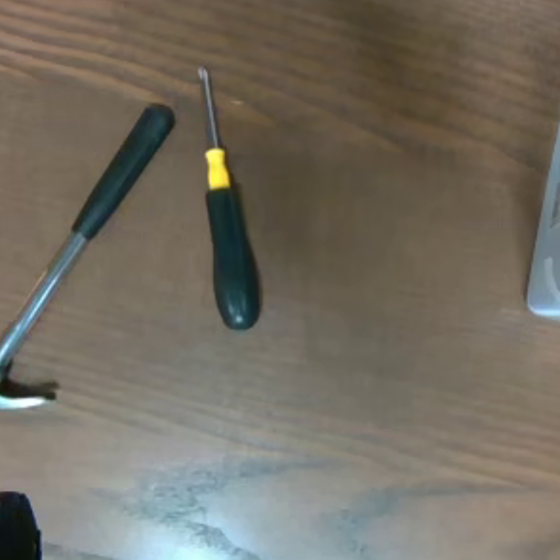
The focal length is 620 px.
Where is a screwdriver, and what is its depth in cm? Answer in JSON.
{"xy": [237, 284], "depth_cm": 33.0}
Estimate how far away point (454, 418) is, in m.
0.351
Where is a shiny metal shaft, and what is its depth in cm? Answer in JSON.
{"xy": [4, 351], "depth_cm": 32.5}
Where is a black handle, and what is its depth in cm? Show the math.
Location: (157, 120)
Endpoints: (82, 233), (166, 107)
Size in the image = sqrt((166 - 82)^2 + (233 - 107)^2) = 151 px
Physical size ≈ 8.4 cm
Depth = focal length * physical size / size in the image = 620 * 8.4 / 151 = 34.5 cm
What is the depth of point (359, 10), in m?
0.363
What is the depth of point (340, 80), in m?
0.359
